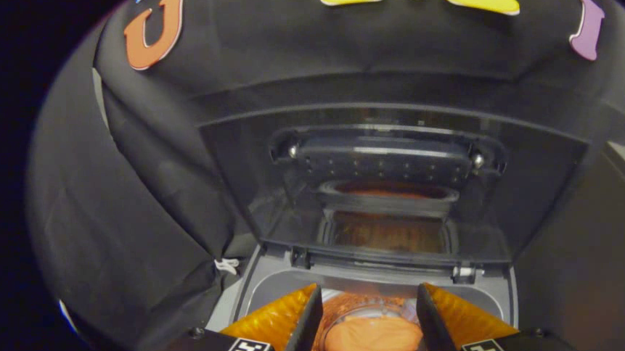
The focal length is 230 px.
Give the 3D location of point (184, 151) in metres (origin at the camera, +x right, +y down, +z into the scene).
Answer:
(-0.433, -0.100, 0.685)

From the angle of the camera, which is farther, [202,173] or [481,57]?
[202,173]

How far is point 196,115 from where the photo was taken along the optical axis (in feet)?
1.89

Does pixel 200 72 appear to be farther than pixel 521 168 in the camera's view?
Yes

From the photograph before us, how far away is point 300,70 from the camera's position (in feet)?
1.44

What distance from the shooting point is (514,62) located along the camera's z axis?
0.29 metres

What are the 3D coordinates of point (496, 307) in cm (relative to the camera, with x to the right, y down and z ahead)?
(20.3, 17.7, 16.3)

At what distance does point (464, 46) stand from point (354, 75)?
0.23 meters

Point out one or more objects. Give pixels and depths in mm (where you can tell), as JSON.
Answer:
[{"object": "top-loading washing machine", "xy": [252, 287], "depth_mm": 287}, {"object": "bundled orange garment", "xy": [371, 343]}]

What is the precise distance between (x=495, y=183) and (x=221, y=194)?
2.894 ft

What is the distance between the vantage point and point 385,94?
44.1 centimetres

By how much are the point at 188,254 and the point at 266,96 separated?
2.882 feet

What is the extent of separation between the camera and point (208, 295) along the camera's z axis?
99.8 centimetres

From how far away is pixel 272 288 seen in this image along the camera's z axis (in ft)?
0.95

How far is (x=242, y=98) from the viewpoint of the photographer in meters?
0.52

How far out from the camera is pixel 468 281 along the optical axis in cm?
20.5

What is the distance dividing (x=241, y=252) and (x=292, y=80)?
3.046ft

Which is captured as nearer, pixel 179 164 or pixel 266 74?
pixel 266 74
